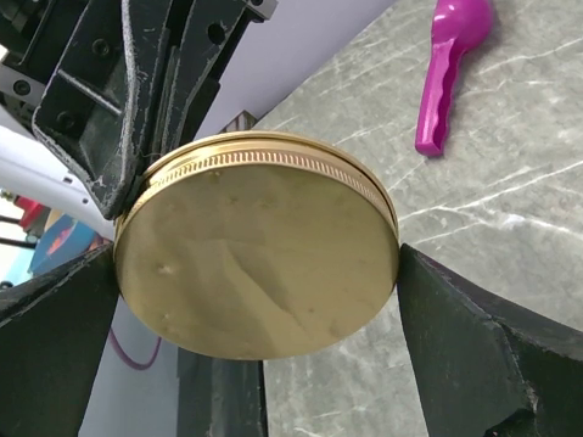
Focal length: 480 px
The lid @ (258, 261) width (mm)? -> 77 mm
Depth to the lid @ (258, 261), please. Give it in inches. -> 5 in
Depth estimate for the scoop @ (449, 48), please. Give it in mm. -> 453 mm
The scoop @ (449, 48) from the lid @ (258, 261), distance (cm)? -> 40 cm
